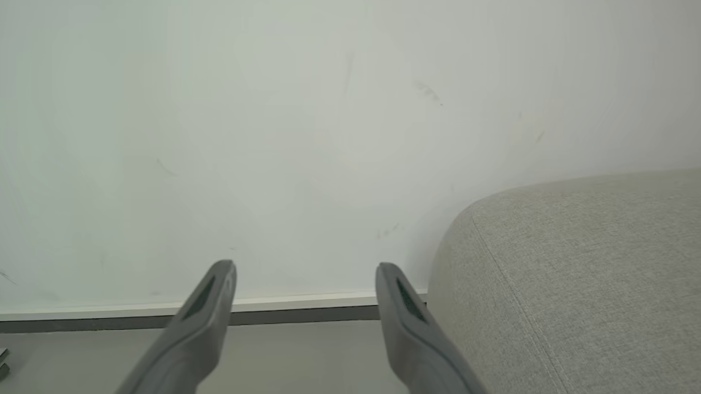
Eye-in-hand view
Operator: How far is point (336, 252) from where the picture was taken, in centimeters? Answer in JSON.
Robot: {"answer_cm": 64.5}
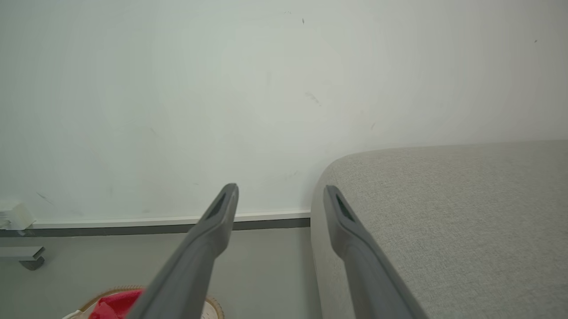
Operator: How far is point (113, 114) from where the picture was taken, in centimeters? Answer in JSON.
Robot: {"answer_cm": 55.4}
